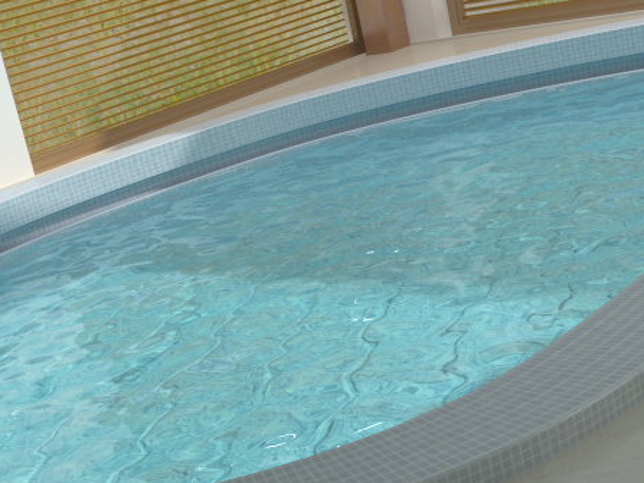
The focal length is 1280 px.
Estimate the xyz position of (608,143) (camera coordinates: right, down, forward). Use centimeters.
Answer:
(165, -56, 763)

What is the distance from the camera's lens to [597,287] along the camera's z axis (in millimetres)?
5197

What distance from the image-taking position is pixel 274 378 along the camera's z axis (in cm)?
494

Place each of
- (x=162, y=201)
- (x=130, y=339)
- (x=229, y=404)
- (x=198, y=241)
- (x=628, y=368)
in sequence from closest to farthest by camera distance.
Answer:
1. (x=628, y=368)
2. (x=229, y=404)
3. (x=130, y=339)
4. (x=198, y=241)
5. (x=162, y=201)

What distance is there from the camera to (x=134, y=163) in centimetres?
911

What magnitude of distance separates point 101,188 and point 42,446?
4387 millimetres

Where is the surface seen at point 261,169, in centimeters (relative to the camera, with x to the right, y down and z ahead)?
(-44, -52, 926)

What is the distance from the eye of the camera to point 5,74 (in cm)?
928

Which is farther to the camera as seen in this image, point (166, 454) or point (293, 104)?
point (293, 104)

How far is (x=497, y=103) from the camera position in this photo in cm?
974

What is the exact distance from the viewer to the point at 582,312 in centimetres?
496

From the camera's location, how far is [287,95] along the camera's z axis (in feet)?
35.4

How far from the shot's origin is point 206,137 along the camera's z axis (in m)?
9.45

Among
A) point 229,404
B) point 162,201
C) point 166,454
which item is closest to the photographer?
point 166,454

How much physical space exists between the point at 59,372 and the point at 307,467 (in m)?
2.60

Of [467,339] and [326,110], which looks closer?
[467,339]

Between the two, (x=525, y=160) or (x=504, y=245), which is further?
(x=525, y=160)

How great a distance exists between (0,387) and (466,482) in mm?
3039

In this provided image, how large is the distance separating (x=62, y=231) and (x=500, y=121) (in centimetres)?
311

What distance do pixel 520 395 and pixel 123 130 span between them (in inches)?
289

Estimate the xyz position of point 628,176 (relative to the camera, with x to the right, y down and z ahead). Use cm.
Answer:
(157, -33, 679)

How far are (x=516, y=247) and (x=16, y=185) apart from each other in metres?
4.63

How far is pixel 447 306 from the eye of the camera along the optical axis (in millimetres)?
5360
